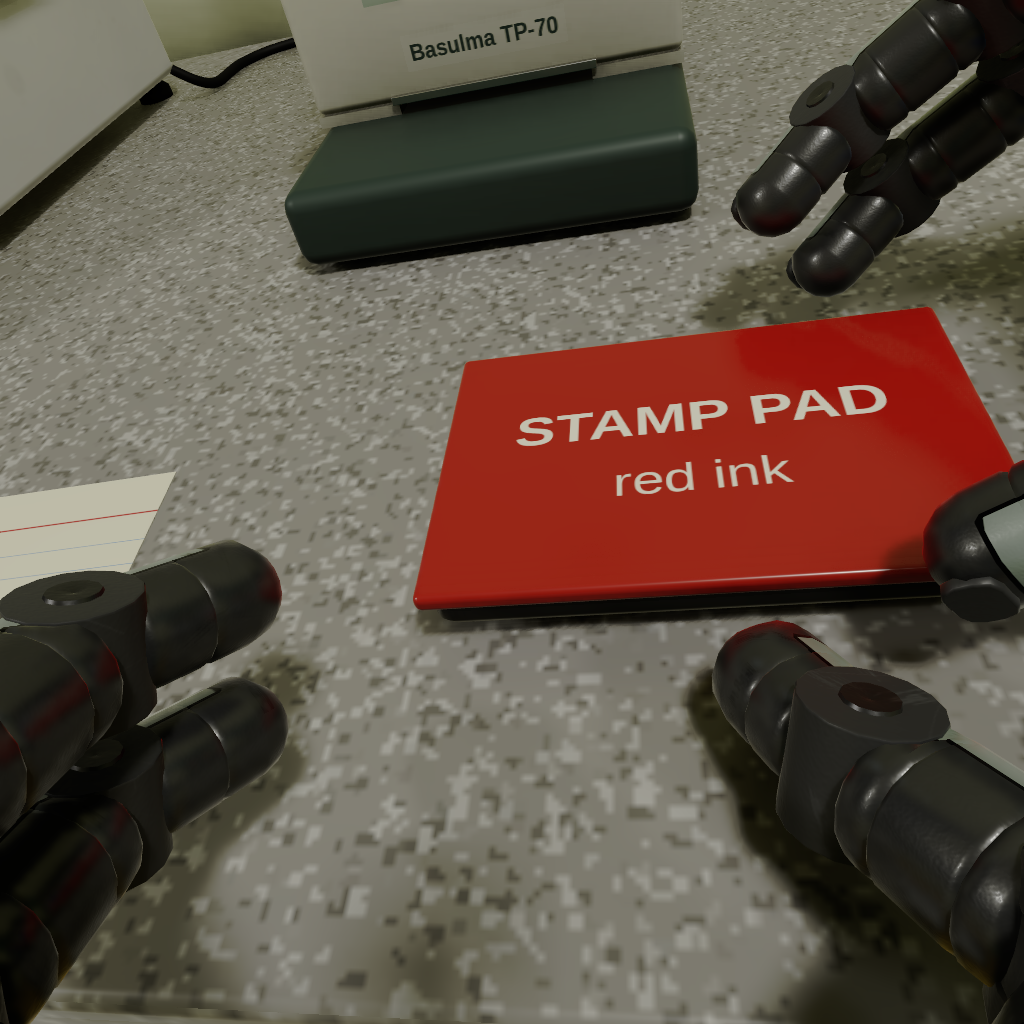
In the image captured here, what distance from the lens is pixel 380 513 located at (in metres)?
0.194

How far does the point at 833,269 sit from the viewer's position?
0.628 feet

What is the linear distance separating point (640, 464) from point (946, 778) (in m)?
0.088

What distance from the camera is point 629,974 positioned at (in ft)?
0.372

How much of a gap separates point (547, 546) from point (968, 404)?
0.285 feet

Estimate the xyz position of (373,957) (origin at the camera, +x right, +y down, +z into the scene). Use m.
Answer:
(-0.021, 0.067, 0.122)

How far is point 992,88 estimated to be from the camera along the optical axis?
0.174m

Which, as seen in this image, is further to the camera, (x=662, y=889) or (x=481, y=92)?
(x=481, y=92)

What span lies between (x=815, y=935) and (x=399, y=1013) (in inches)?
2.36

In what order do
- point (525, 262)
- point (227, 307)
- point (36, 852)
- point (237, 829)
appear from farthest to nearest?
point (227, 307), point (525, 262), point (237, 829), point (36, 852)

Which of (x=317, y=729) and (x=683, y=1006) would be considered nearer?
(x=683, y=1006)

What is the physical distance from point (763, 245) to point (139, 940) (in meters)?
0.235

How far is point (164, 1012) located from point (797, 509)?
0.133m

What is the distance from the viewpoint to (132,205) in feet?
1.282

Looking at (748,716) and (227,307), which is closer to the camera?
(748,716)

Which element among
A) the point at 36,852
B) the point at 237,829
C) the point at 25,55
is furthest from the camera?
the point at 25,55

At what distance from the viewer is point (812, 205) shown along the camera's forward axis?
0.184 meters

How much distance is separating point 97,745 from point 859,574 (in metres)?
0.118

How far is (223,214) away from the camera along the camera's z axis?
358mm

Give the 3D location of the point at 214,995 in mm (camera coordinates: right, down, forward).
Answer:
(-45, 73, 123)

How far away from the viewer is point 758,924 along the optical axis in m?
0.115

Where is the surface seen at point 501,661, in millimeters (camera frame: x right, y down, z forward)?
(-2, 29, 156)

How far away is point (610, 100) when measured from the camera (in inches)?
10.92
